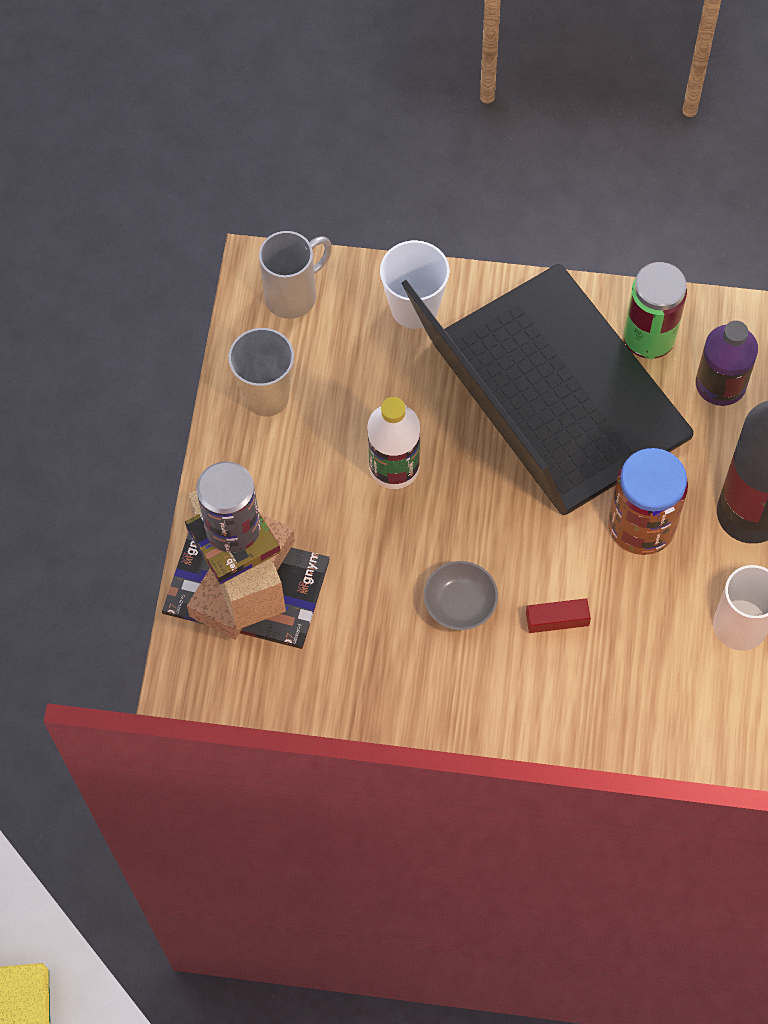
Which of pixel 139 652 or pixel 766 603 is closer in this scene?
pixel 766 603

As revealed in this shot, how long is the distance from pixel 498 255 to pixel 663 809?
5.971 ft

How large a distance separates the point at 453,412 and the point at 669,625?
0.404 meters

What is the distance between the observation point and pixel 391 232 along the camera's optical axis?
12.265 ft

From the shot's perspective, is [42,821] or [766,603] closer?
[766,603]

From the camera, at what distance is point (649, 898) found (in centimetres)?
239.9

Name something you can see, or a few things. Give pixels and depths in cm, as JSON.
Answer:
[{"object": "bottle", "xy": [394, 444], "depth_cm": 255.1}, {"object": "mug", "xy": [290, 272], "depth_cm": 278.8}]

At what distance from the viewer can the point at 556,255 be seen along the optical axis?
3714mm

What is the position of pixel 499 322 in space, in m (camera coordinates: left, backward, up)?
(-0.155, -2.748, 0.254)

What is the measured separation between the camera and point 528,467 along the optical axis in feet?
8.630

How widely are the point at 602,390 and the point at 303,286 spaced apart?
41.8cm

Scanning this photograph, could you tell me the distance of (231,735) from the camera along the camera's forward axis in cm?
206.3

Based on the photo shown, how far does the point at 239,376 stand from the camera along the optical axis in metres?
2.606

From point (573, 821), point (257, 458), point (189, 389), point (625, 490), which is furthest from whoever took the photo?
point (189, 389)

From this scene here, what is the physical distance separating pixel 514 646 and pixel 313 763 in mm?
552

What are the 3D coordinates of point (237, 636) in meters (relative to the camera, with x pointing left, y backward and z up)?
(0.184, -2.571, -0.156)

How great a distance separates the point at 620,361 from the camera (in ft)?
8.928

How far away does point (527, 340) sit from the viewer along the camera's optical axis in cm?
273.5
